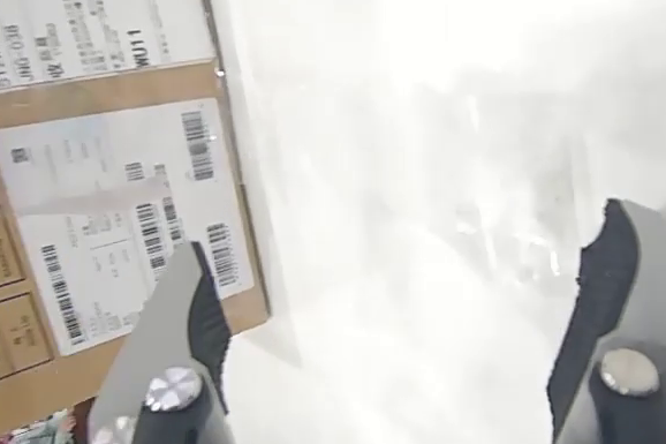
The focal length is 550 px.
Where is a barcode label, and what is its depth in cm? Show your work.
Pixel: (50, 251)
Edge pixels: (46, 245), (78, 343)
Size in pixels = √((78 − 46)² + (343 − 245)²) = 103 px
Physical size ≈ 4.5 cm
Distance from the camera = focal length × physical size ÷ size in pixels = 550 × 4.5 ÷ 103 = 24.0 cm
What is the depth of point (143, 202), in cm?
25.1
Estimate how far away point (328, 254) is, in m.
0.24
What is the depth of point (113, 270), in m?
0.25
